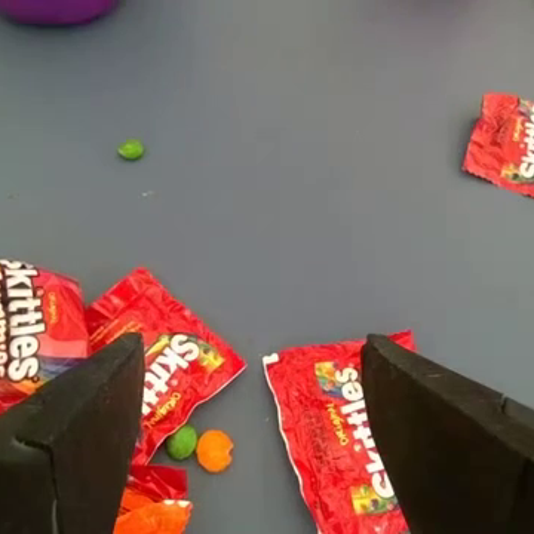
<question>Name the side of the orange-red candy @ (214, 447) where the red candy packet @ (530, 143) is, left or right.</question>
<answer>Right</answer>
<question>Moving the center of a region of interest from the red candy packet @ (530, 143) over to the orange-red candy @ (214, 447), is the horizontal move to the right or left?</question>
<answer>Left</answer>
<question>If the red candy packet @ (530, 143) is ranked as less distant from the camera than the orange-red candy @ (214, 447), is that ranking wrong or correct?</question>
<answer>Wrong</answer>
